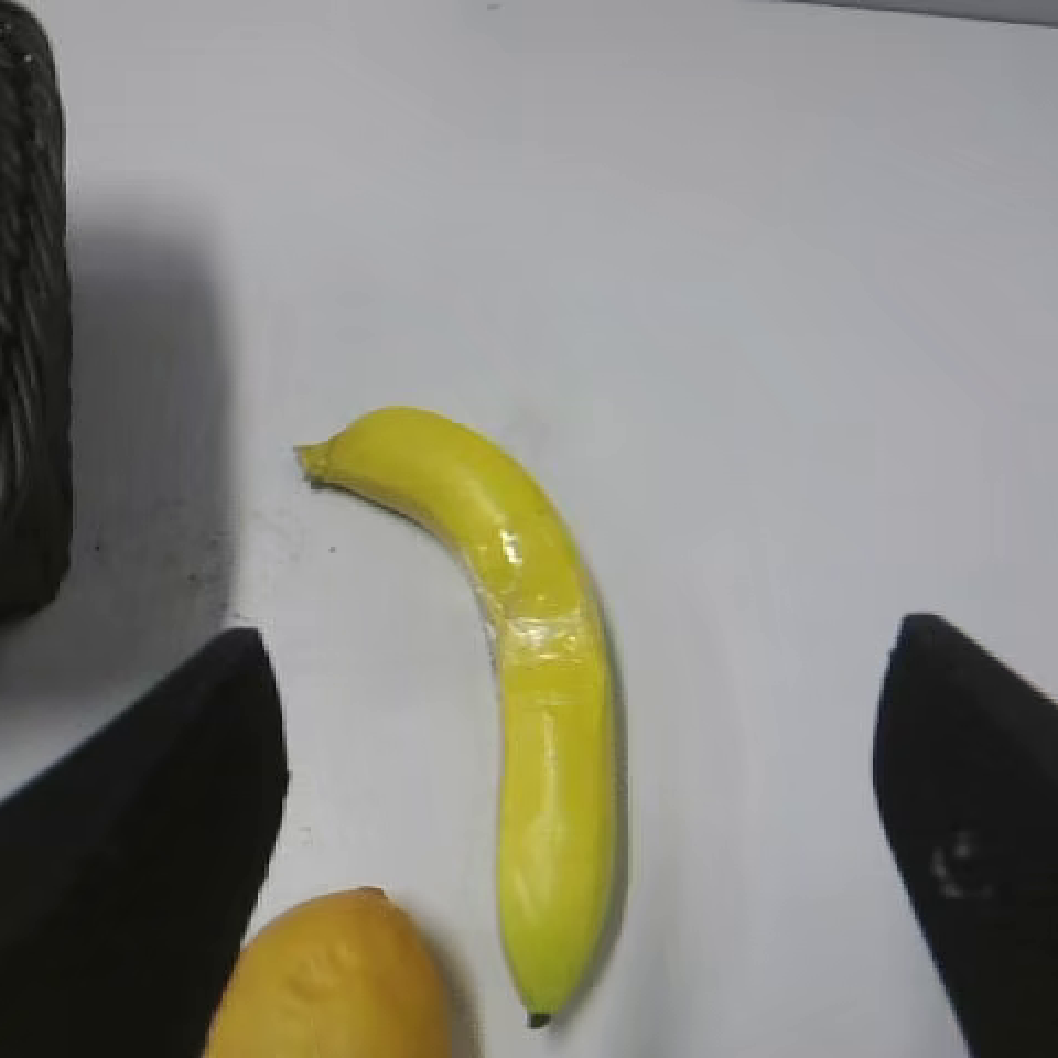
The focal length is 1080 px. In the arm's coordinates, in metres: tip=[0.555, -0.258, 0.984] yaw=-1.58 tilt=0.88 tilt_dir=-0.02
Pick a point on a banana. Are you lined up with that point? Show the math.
Banana: pixel (541, 706)
Where the gripper would land if lowered straight down: (563, 888)
Error right in the picture ≈ -0.005 m
Error up in the picture ≈ 0.047 m
Picture right, in the arm's axes = (cos(yaw), sin(yaw)) = (cos(-1.58), sin(-1.58)) = (-0.009, -1.000)
Picture up, in the arm's axes = (-sin(yaw), cos(yaw)) = (1.000, -0.009)
Move = error right × picture right + error up × picture up = -0.005 × (-0.009, -1.000) + 0.047 × (1.000, -0.009) = (0.047, 0.005) m
Target = tip + move = (0.555, -0.258) + (0.047, 0.005) = (0.602, -0.253) m
Length of the move = √(0.047² + 0.005²) = 0.047 m
Lined up (within 0.02 m)? 0.047 ≥ 0.02, so no
